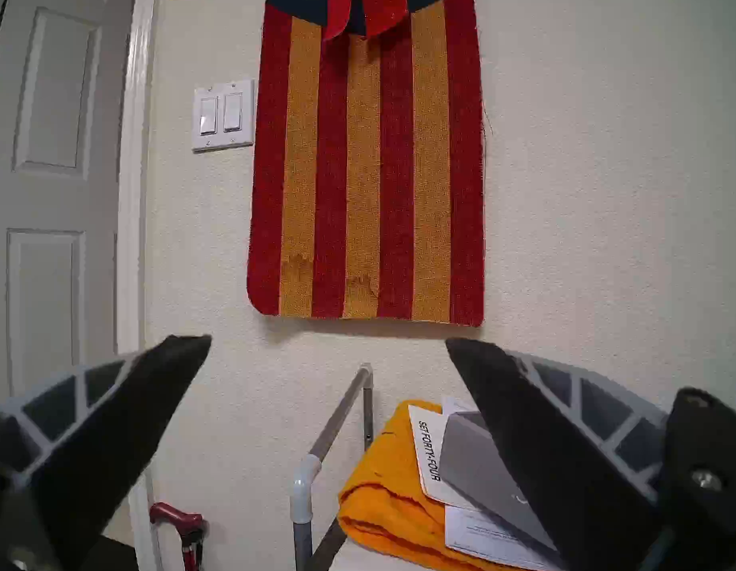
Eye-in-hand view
The spot at (303, 412) — depth?
[a] 0.593 m
[b] 0.380 m
a
Compare the depth of the spot at (633, 165) and the spot at (164, 31). Which is farther?
[a] the spot at (633, 165)
[b] the spot at (164, 31)
b
Calculate the distance from the spot at (705, 174) to the spot at (327, 323).
[a] 0.825 m
[b] 0.274 m
[c] 0.396 m
[d] 0.571 m
d
Estimate the real-world distance between the spot at (164, 31) and the spot at (692, 57).
[a] 1.709 m
[b] 0.880 m
b
Distance between the spot at (661, 308) and the spot at (633, 165) please
[a] 0.094 m
[b] 0.193 m
[c] 0.394 m
b
does the spot at (661, 308) exceed 0.3 m in distance from the camera
[a] No
[b] Yes
b
